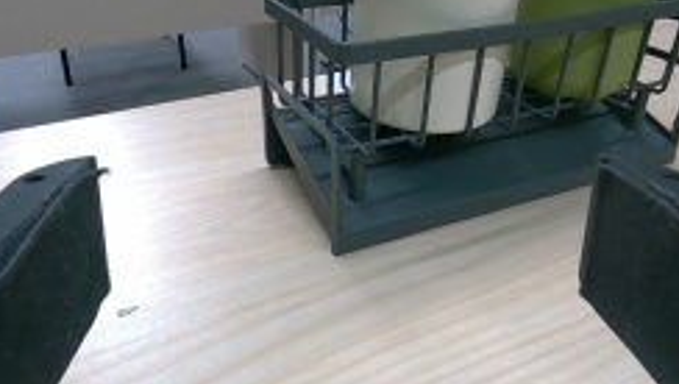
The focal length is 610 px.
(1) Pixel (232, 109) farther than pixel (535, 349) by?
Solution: 18.5 centimetres
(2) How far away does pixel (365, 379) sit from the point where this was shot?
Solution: 23.2 centimetres
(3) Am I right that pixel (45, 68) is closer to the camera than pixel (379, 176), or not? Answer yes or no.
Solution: No
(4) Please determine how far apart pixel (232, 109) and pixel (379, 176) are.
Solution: 16.3 centimetres
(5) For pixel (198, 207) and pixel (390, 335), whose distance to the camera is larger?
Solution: Pixel (198, 207)
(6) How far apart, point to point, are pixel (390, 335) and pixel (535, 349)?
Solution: 5.7 centimetres
